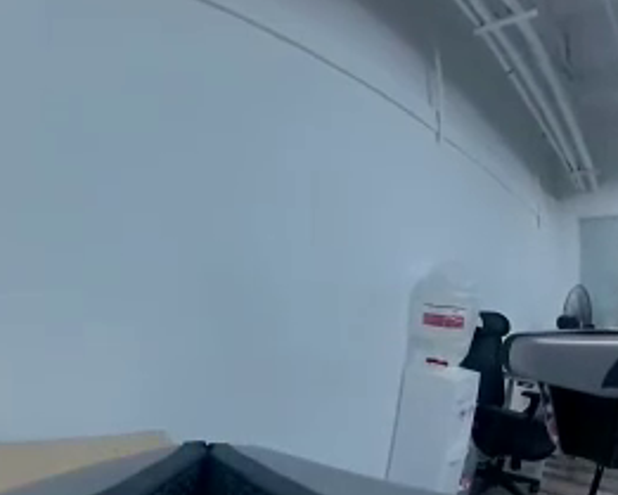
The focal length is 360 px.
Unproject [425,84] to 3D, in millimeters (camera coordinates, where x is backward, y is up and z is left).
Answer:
(-2024, 916, -683)

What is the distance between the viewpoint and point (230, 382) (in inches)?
38.97

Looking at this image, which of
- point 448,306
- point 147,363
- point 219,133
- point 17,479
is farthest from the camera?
point 448,306

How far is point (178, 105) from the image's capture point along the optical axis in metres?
0.929

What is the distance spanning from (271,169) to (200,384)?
0.701 meters

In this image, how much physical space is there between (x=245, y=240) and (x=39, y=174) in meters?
0.598

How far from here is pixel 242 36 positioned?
44.03 inches

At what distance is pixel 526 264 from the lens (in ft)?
10.812

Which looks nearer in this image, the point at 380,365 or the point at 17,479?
the point at 17,479

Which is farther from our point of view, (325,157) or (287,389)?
(325,157)

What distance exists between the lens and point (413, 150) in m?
1.827

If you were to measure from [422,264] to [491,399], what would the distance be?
104.6 cm

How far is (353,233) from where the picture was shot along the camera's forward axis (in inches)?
56.46

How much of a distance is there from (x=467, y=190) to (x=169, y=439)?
7.191 ft

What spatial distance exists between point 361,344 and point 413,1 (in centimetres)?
208.3

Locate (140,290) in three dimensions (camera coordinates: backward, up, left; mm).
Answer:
(-813, -104, 412)

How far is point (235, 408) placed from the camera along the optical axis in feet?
3.266

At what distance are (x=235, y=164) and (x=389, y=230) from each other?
81.4 centimetres

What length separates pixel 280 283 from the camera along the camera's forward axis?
114.8 cm

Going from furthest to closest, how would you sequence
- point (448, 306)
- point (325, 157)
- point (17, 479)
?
point (448, 306) > point (325, 157) > point (17, 479)

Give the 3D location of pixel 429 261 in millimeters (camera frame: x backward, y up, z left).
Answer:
(-1875, -67, -615)

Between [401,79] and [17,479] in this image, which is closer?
[17,479]

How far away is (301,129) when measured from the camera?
4.171 ft
